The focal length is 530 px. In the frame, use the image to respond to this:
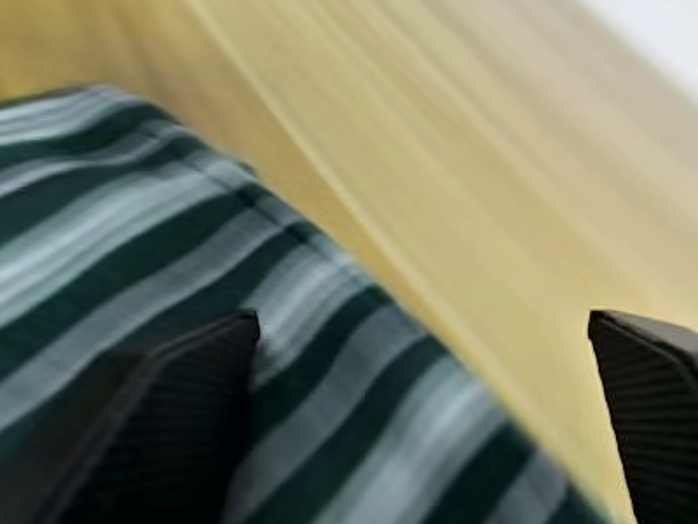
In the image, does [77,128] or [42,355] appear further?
[77,128]

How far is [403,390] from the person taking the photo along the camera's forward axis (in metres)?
0.111

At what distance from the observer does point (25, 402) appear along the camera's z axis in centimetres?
9.4

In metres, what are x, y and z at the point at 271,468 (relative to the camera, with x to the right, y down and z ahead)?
(-0.014, 0.037, 0.093)

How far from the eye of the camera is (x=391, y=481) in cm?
9.7

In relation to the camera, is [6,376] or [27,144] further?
[27,144]

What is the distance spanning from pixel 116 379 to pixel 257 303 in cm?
5.2

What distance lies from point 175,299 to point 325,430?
0.043 metres

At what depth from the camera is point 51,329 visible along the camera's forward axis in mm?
102

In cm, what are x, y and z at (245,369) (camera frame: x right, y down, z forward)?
(-1.7, 1.7, 8.6)

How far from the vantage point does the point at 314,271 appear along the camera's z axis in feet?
0.418

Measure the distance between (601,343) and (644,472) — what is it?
22 mm

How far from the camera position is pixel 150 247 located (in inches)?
4.72

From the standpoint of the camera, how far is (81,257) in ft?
0.372

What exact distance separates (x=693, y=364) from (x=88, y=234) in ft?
0.374

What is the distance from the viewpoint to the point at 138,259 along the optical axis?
11.7cm

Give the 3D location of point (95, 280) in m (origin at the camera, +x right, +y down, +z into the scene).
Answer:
(-0.052, 0.004, 0.111)

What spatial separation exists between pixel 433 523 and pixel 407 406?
0.023 meters

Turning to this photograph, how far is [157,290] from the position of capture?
114mm

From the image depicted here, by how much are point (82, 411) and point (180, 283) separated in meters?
0.057
